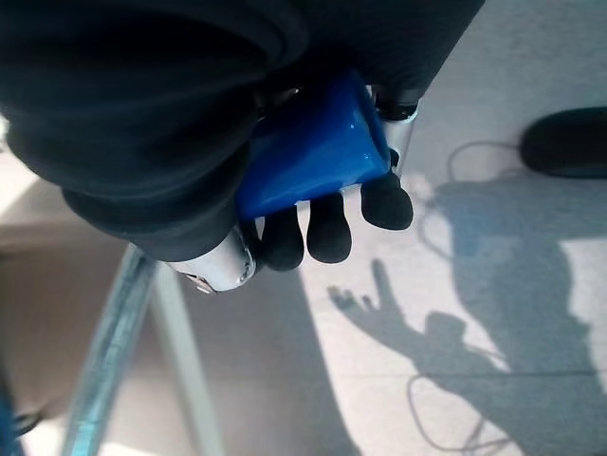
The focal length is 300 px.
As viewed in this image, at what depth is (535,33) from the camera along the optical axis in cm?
32.6

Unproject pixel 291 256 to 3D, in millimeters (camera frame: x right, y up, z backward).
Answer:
(1, -5, -120)

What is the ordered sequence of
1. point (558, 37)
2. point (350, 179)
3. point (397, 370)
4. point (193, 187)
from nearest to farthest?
point (193, 187), point (350, 179), point (558, 37), point (397, 370)

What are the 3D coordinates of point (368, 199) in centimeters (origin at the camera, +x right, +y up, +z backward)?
(3.2, 1.7, -11.9)

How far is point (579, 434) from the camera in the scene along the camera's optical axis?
35.0 cm

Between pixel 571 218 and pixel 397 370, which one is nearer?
pixel 571 218

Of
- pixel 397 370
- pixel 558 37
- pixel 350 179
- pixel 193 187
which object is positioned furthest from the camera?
pixel 397 370

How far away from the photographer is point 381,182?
11.9cm

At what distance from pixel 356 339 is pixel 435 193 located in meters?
0.251

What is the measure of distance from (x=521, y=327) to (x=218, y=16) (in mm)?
460

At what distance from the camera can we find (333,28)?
0.076 metres

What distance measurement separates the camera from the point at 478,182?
1.229ft

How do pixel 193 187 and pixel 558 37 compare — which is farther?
pixel 558 37

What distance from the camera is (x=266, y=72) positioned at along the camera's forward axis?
6.2cm

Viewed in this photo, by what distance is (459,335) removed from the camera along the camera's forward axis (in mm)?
406

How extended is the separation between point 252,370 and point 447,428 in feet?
1.089

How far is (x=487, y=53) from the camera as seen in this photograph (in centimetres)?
35.0

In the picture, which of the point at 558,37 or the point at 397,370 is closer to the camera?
the point at 558,37

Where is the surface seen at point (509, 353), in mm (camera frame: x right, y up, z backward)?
(278, -140, -378)

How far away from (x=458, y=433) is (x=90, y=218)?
1.710ft

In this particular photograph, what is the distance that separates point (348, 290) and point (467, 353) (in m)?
0.177

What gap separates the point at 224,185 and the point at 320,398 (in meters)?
0.533

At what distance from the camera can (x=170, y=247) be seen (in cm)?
8.5
